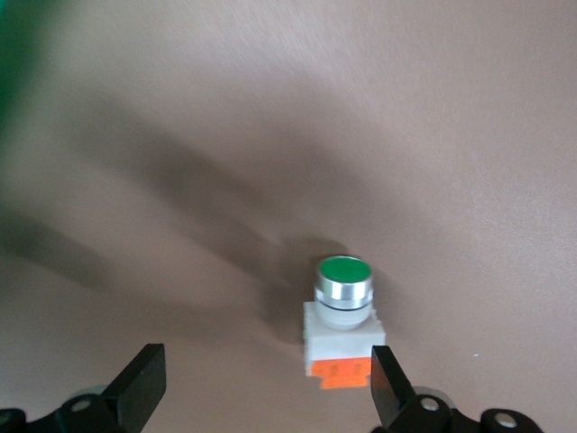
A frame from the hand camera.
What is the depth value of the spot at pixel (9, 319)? 18.0 centimetres
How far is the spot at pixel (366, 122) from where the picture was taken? 15.4 centimetres
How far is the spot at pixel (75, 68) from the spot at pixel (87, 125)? 2.2 centimetres
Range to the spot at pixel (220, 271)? 17.7 centimetres
